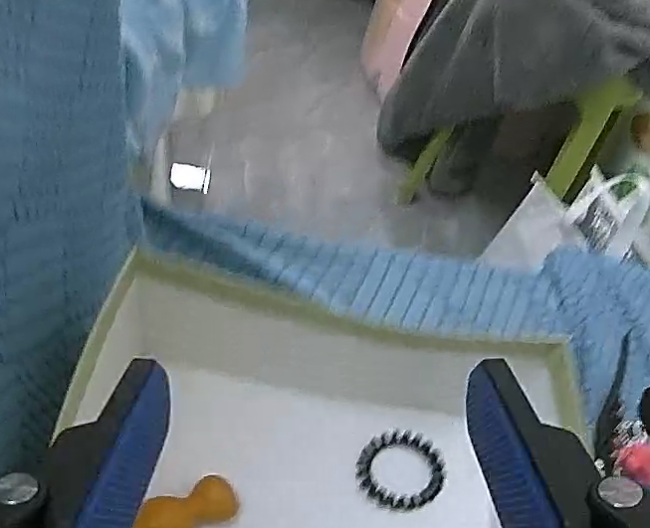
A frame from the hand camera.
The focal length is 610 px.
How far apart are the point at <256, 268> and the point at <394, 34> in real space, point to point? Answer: I get 931 millimeters.
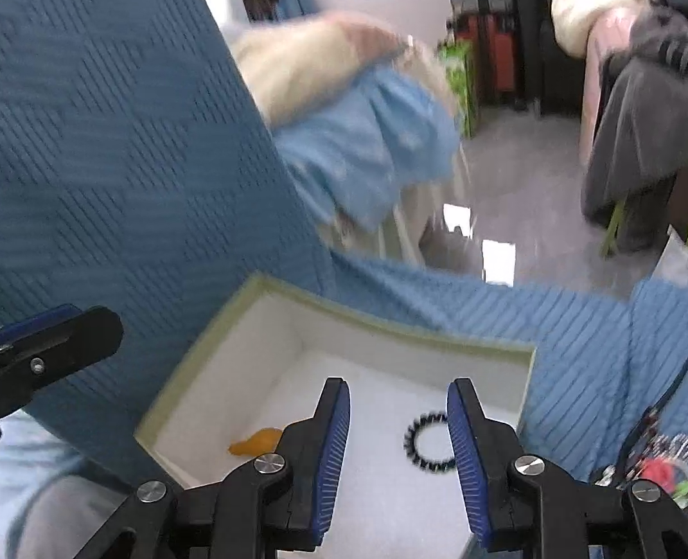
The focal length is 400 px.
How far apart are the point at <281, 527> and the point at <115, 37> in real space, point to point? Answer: I get 343 millimeters.
